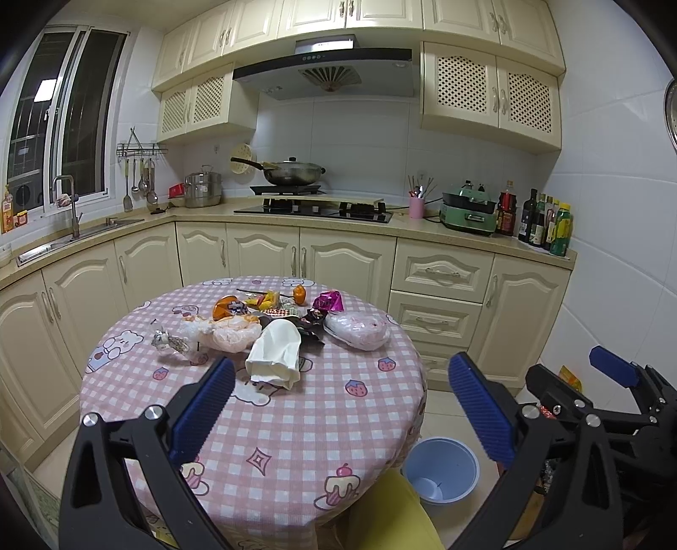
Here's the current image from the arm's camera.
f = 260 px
Prompt: Depth of the spot at pixel x=553, y=365 from the viewer? Give it in millimeters. Number only.
Response: 828

Prompt: How far off is the spot at pixel x=195, y=468 from the spot at pixel x=305, y=207? Give it in millimeters. Number only.
Response: 1167

Prompt: What depth would a depth sensor at the camera report for the spot at pixel x=554, y=246? Give it in millimeters. Number only.
Response: 844

Prompt: How far does the spot at pixel x=542, y=319 lie from the point of view of this shot? Give it in millimeters. Number only.
Response: 906

